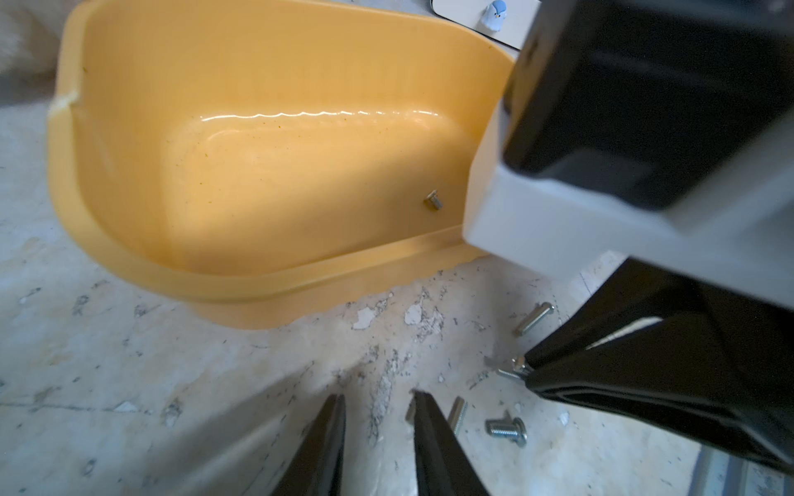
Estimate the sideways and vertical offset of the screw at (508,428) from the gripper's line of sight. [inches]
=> 2.4 inches to the right, 1.8 inches down
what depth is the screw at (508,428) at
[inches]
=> 5.3 inches
